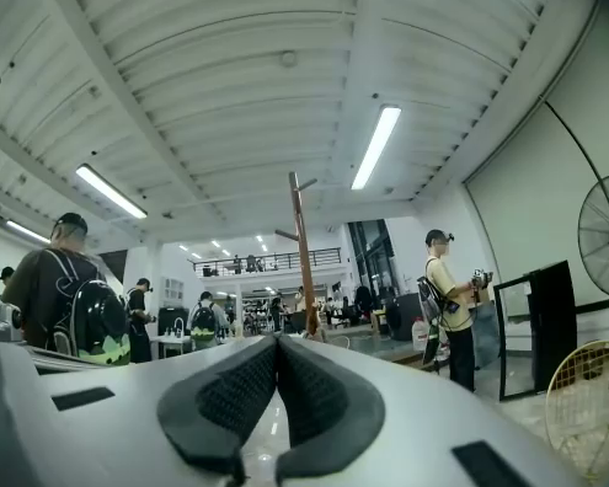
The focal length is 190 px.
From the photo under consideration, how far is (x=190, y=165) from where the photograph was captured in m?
2.061

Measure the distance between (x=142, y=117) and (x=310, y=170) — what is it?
2.199m

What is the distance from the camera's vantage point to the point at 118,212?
244.7 centimetres

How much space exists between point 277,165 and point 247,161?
1.338 ft

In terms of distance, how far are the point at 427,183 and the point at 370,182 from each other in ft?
4.197

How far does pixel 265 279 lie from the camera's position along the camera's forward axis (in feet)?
19.213

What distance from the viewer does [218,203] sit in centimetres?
295.2

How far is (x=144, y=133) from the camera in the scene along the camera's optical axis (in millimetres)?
1285

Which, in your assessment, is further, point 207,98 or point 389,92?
point 389,92

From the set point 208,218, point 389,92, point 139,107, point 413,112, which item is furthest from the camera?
point 208,218

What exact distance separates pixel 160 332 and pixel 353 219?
4661 mm

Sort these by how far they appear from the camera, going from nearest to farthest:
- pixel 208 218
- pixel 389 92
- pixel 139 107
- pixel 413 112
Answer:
pixel 139 107
pixel 389 92
pixel 413 112
pixel 208 218

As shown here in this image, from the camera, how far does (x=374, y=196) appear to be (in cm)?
355.0

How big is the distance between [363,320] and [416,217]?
15.170ft

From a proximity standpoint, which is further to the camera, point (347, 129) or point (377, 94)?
point (347, 129)

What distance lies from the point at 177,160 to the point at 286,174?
59.20 inches

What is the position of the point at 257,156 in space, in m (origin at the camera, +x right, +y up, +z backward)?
(-0.581, 1.126, -2.215)

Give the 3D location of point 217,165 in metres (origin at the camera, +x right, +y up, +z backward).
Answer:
(-1.139, 1.053, -2.188)

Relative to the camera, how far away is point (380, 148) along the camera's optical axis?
1862 millimetres

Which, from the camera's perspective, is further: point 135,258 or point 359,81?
point 135,258

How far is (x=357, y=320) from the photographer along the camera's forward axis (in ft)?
22.736

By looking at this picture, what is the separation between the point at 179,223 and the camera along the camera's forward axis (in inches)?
129.49

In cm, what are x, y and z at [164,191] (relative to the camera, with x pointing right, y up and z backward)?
(-217.1, 83.6, -235.8)
